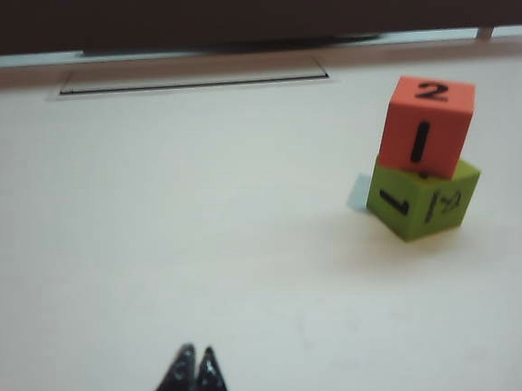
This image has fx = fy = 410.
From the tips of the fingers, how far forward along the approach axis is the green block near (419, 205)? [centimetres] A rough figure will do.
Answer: 19 centimetres.
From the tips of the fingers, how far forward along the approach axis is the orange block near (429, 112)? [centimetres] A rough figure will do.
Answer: 20 centimetres.
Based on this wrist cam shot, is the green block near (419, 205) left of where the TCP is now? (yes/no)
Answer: No.
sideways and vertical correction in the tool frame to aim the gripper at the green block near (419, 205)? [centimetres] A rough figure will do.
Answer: 13 centimetres right / 7 centimetres down.
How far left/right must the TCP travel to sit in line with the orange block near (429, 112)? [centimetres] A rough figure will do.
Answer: 13 centimetres right.
